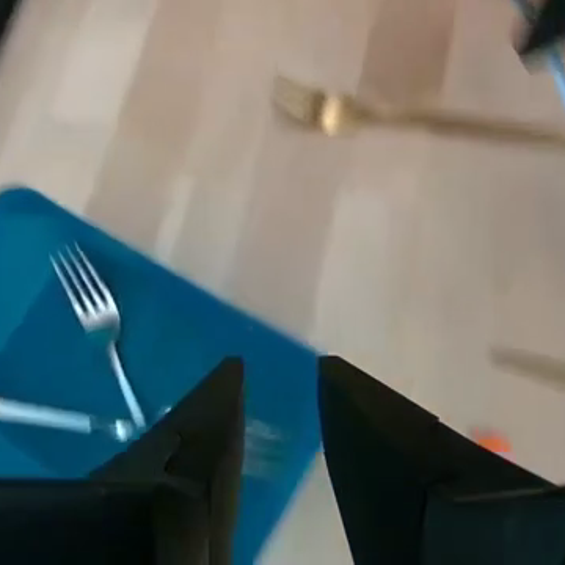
Name the horizontal side of the gripper, as seen in the picture, where the fork @ [90, 295] is.
Answer:
Left
Would going 9.4 centimeters forward take the gripper's fingertips beyond the fork @ [90, 295]?
Answer:
No
